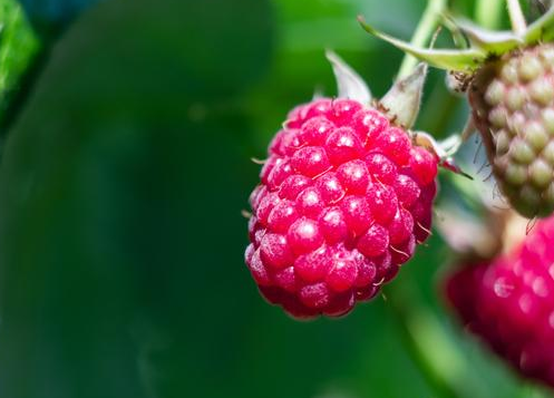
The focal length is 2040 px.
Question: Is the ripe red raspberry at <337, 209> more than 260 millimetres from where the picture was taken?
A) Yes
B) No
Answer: B

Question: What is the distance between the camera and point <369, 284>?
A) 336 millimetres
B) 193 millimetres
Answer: B

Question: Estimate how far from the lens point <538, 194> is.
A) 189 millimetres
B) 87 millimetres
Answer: A

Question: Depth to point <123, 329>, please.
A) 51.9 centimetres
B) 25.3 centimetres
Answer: B

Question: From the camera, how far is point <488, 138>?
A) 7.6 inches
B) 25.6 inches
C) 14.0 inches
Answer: A

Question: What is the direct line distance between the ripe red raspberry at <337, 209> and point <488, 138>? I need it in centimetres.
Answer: 1.6 centimetres

